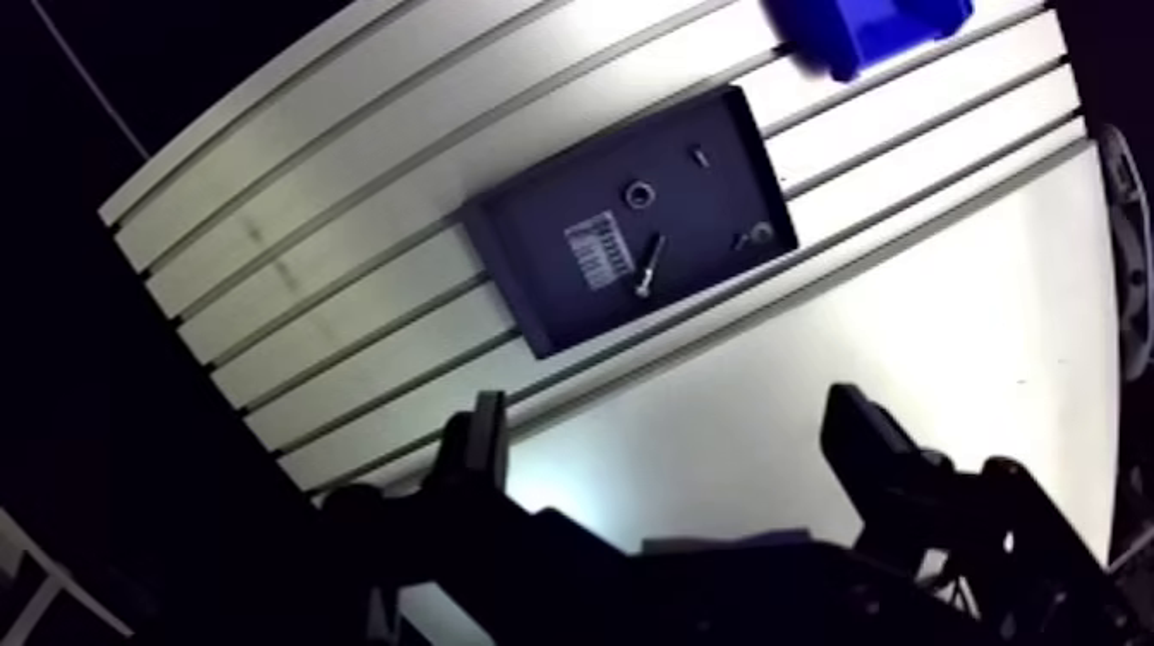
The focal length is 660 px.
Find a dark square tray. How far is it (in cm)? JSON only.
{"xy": [562, 239], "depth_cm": 47.0}
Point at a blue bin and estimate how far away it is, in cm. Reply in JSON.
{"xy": [847, 31], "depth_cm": 34.6}
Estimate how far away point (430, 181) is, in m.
0.459
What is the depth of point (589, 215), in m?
0.462
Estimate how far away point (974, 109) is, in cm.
42.8
